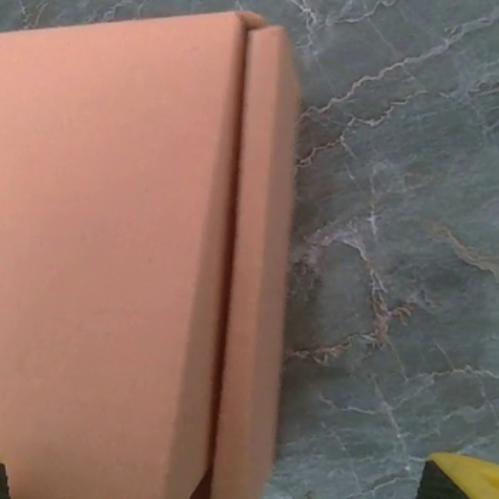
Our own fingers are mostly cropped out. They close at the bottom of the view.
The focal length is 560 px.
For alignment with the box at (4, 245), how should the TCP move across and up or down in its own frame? 4.3 cm to the left, 2.6 cm up
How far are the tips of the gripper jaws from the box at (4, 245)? 6.2 cm
